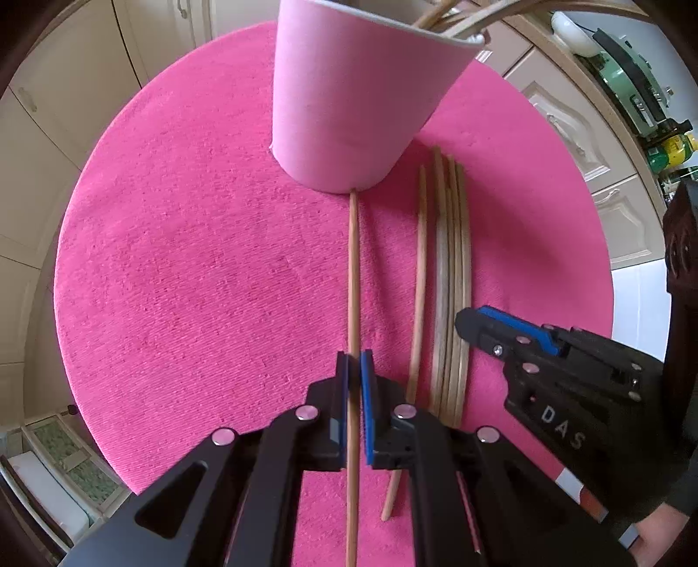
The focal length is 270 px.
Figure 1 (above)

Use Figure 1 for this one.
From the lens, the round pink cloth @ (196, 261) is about 120 mm away.
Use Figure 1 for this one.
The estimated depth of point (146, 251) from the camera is 113 mm.
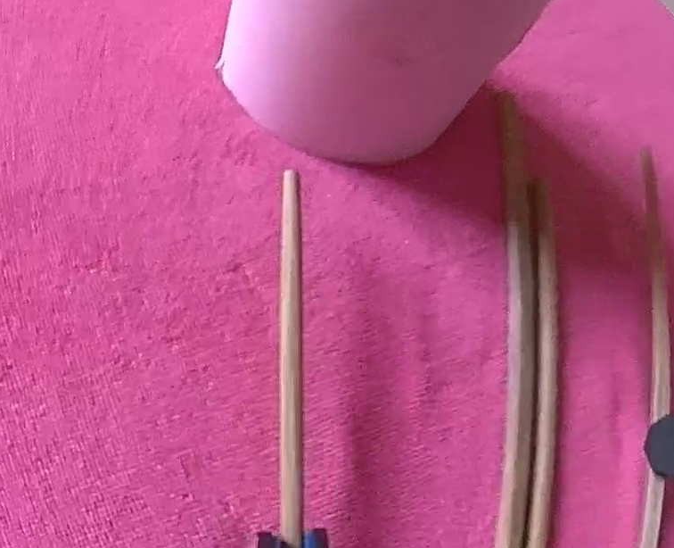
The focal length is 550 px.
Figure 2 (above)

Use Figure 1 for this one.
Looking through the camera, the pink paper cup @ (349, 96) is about 74 mm away.
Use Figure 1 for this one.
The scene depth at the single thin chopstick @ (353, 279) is 130 mm.
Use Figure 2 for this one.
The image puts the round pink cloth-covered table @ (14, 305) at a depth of 119 mm.
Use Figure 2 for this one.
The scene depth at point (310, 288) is 144 mm.
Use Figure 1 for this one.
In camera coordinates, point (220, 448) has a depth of 61 mm.
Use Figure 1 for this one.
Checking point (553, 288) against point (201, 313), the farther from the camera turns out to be point (553, 288).
